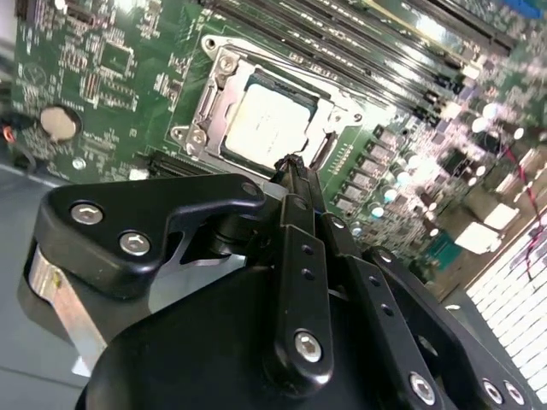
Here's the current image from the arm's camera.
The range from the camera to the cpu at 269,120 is 19.7 cm.
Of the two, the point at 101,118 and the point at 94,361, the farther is the point at 101,118.
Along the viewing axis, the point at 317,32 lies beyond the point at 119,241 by 10.8 cm.
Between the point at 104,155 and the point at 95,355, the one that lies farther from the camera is the point at 104,155.
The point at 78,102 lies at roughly 20.0 cm from the camera.
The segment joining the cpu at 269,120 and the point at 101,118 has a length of 10.3 cm.
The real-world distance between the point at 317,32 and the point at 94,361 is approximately 17.6 cm.
